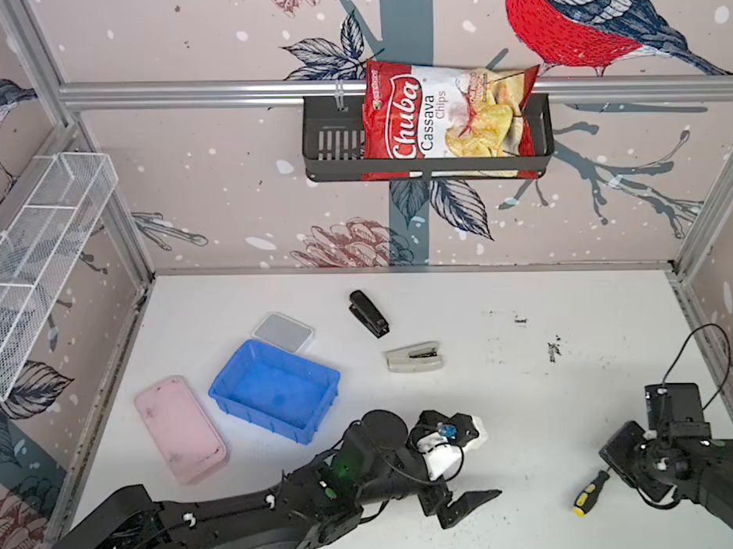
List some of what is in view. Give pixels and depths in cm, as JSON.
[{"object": "red cassava chips bag", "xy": [413, 110], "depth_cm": 89.0}, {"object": "grey plastic container", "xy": [282, 330], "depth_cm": 111.2}, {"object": "beige stapler", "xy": [417, 357], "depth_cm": 105.7}, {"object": "black stapler", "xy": [361, 304], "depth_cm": 112.5}]
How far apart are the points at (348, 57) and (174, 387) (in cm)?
64.7
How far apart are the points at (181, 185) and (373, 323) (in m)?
0.466
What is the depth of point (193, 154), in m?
1.059
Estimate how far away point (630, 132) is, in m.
1.035
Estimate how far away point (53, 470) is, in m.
0.962
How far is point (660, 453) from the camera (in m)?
0.668
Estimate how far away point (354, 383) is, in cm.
105.4
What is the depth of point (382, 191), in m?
1.143
